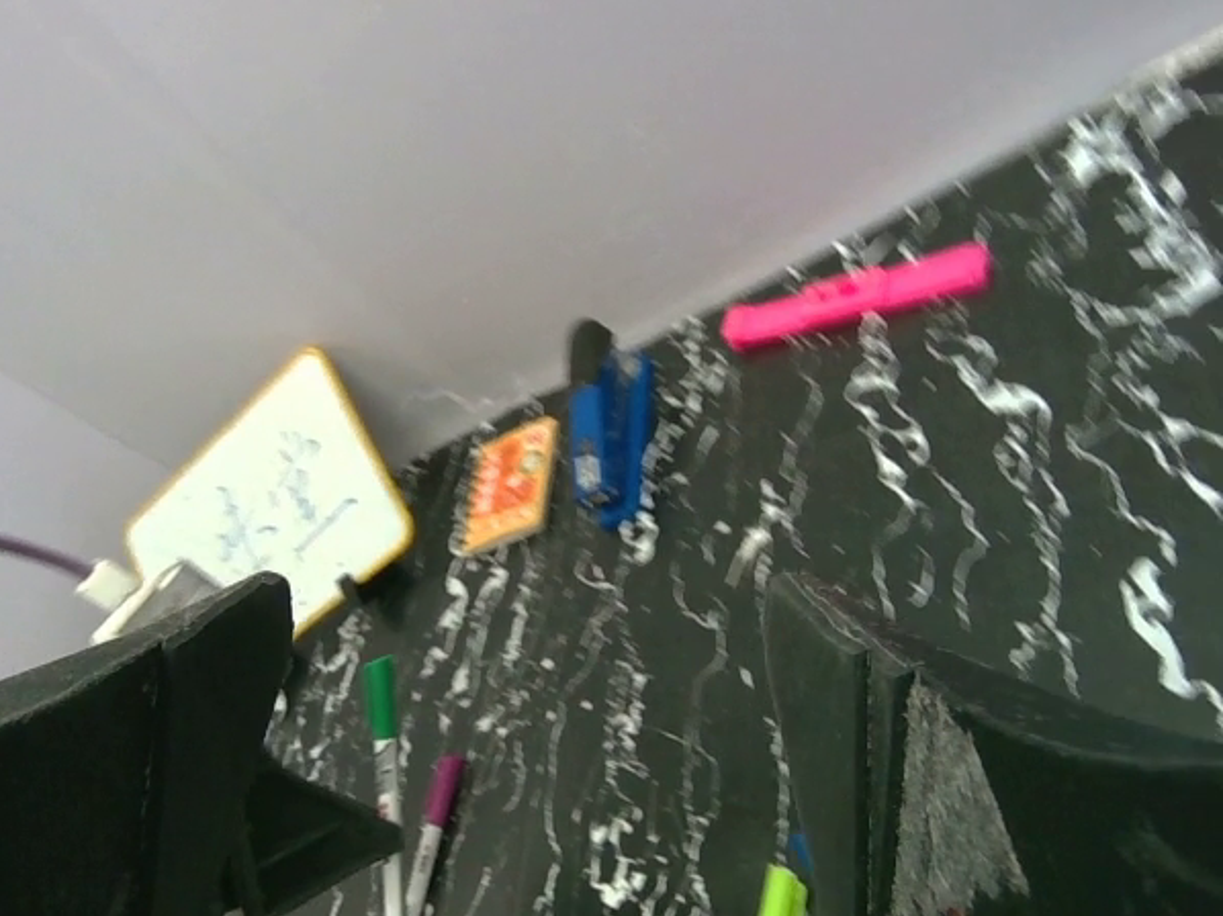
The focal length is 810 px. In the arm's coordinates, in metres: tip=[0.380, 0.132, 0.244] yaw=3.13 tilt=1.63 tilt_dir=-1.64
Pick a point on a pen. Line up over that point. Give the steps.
Pen: at (448, 771)
Going straight down, the gripper lands at: (993, 887)
Gap right in the image ≈ -0.278 m
Gap up in the image ≈ 0.129 m
Image right, in the arm's axes = (cos(yaw), sin(yaw)) = (cos(3.13), sin(3.13)) = (-1.000, 0.012)
Image up, in the arm's axes = (-sin(yaw), cos(yaw)) = (-0.012, -1.000)
Move = gap right · image right + gap up · image up = -0.278 · (-1.000, 0.012) + 0.129 · (-0.012, -1.000) = (0.276, -0.132) m
Goal = tip + move = (0.380, 0.132) + (0.276, -0.132) = (0.656, 0.000) m
Distance to move = √(0.276² + (-0.132)²) = 0.306 m
Already lined up (within 0.02 m)? 0.306 ≥ 0.02, so no
